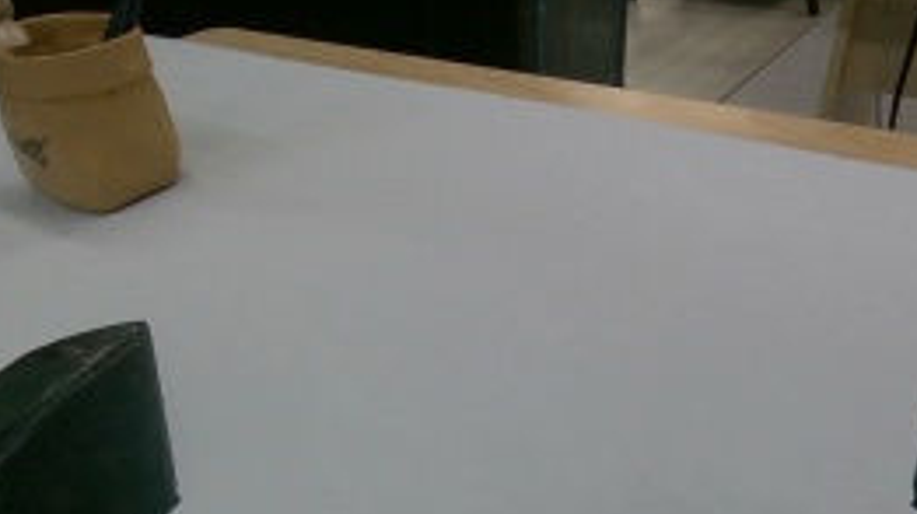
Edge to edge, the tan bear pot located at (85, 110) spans 0.075 m.
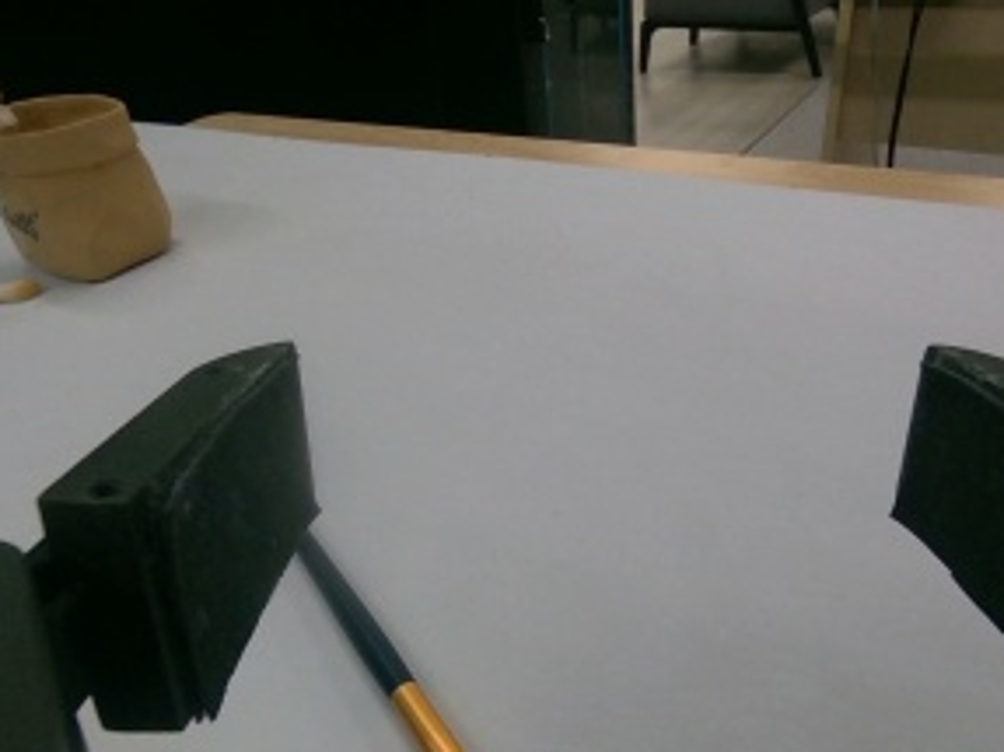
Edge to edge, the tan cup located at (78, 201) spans 0.075 m.
